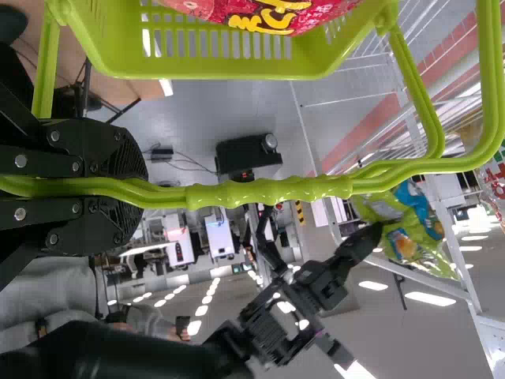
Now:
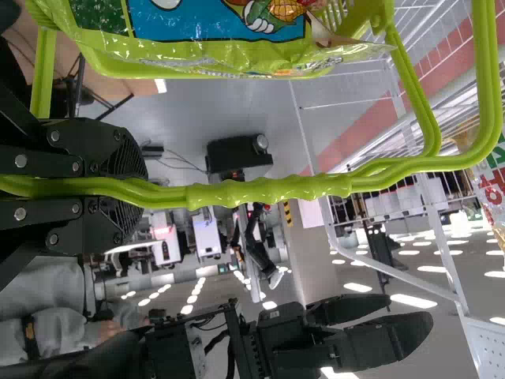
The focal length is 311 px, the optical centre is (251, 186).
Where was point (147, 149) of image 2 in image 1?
[157, 152]
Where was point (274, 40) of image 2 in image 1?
moved
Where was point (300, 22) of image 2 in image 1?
moved
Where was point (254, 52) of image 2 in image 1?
moved
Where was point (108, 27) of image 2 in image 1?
moved
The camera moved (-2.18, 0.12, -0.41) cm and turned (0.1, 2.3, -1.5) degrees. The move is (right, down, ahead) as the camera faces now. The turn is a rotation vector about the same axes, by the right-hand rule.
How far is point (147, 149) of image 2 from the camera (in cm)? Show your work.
Match in image 1: (157, 152)
Lens distortion: small
With the camera's turn undone = (157, 152) rotated by (-0.1, -2.3, 1.5) degrees = (144, 149)
Disparity in x = 144 - 147 = -3 px, too small to triangulate
Depth ≈ 260.4 cm
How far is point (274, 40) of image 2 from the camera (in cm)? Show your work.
Match in image 1: it moved, so can't triangulate
Depth ≈ 21.5 cm
